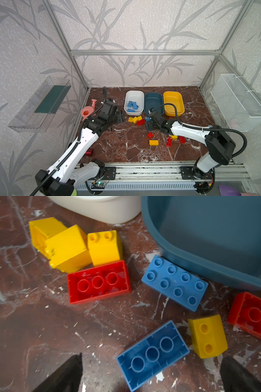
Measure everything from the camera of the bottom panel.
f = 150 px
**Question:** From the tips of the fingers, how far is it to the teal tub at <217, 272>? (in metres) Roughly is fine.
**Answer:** Roughly 0.08 metres

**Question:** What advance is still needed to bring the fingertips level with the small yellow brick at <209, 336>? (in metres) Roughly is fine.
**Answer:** Roughly 0.04 metres

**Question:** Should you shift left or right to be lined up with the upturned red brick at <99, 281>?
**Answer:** Left

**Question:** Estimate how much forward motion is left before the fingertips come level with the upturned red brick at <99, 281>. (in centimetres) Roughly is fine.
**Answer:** Roughly 8 centimetres

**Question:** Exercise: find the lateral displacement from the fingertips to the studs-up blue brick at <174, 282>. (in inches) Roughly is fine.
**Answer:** 1 inch to the right

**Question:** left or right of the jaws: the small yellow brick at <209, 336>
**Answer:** Right

